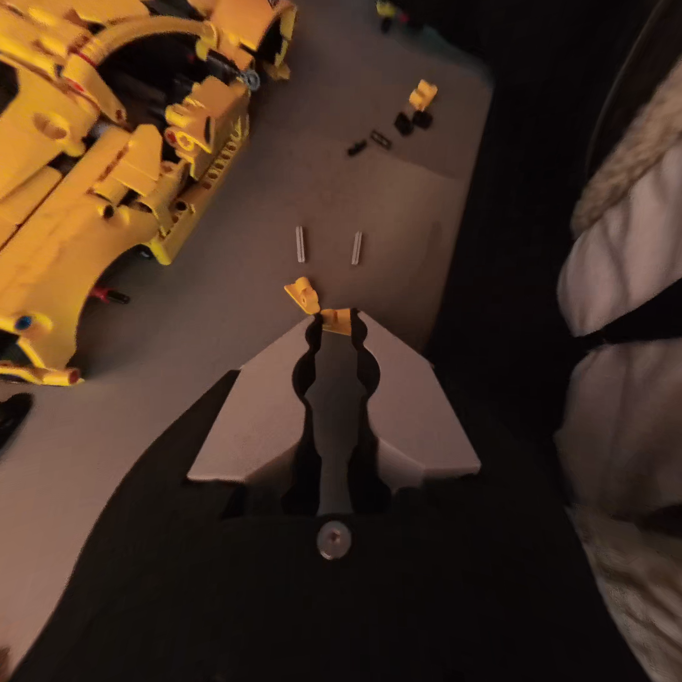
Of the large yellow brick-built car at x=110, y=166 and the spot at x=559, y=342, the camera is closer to the large yellow brick-built car at x=110, y=166.
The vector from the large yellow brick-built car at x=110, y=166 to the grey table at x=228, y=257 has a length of 6.1 cm.
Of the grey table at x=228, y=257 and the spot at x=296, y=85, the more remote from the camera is the spot at x=296, y=85.
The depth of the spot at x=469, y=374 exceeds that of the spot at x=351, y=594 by 12.0 cm.
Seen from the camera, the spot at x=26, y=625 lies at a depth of 10.7 cm.
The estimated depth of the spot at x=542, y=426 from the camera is 16.4 cm.
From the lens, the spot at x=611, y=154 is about 15.2 cm away.
